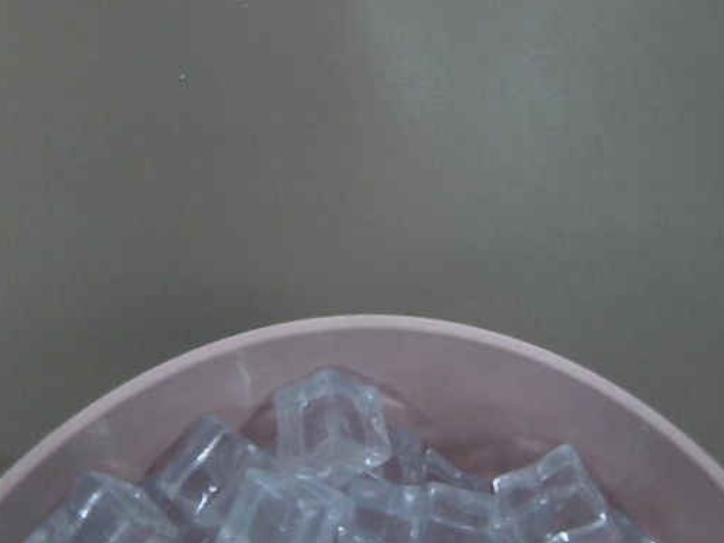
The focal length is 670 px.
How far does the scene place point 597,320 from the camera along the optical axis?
0.270 metres

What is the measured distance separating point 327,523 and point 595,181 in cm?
20.5

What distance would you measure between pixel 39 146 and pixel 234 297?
110 millimetres

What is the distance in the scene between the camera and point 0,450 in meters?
0.236

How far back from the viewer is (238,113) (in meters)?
0.302

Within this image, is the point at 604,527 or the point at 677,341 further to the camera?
the point at 677,341

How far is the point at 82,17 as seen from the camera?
12.62 inches

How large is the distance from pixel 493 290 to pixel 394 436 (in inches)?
4.13

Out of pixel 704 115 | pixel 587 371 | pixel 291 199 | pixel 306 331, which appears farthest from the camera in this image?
pixel 704 115

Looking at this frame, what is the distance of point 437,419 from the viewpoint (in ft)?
0.612

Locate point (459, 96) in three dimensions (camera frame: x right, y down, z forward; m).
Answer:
(0.046, -0.083, 0.314)

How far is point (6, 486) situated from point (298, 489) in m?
0.062

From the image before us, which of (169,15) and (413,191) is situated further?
(169,15)

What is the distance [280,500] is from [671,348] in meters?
0.181

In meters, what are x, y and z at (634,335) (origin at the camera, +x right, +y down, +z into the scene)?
(0.111, 0.026, 0.267)

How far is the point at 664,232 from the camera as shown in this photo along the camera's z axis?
0.289m

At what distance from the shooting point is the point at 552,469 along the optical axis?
0.565ft

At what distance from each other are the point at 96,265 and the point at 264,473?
0.468 ft

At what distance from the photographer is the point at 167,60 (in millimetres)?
313

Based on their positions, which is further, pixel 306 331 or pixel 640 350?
pixel 640 350

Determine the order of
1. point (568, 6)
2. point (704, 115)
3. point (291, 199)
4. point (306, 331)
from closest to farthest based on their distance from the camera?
point (306, 331) < point (291, 199) < point (704, 115) < point (568, 6)

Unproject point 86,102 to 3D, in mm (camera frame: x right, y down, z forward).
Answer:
(-122, -75, 300)

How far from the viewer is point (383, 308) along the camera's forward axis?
26.7 cm
